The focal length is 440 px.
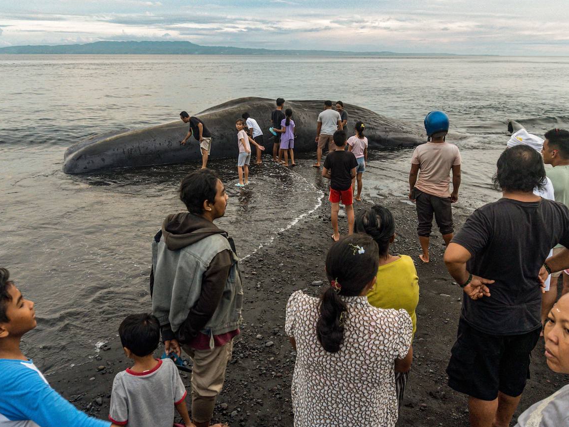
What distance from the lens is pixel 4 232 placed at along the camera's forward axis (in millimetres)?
7910

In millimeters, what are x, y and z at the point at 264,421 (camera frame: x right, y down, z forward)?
(-161, 1704, 3644)

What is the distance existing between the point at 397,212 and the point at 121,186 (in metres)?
6.61

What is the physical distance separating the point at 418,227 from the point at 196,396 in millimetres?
4366

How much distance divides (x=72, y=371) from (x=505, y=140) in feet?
60.9

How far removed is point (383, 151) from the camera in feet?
50.9

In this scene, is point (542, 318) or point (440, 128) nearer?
point (542, 318)

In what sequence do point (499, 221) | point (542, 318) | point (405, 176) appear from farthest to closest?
point (405, 176) > point (542, 318) > point (499, 221)

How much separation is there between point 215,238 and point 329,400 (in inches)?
48.0

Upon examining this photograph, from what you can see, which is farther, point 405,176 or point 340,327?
point 405,176

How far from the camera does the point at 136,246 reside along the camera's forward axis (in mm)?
7287

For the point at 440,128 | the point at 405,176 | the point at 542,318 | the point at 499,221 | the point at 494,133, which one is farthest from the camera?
the point at 494,133

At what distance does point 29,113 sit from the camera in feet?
86.1

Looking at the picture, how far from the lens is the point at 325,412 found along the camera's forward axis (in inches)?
92.8

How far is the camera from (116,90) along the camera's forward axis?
150 feet

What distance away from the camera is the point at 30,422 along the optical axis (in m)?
1.85

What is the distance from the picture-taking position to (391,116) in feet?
88.8

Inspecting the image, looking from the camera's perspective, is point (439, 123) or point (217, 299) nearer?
point (217, 299)

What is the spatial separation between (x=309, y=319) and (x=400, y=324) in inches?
17.8

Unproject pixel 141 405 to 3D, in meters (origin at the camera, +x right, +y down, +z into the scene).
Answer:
(-0.89, 1.19, 2.75)

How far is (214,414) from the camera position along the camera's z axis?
147 inches

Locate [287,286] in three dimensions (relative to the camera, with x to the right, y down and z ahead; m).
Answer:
(0.04, 0.96, 5.80)

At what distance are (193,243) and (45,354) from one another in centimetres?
285
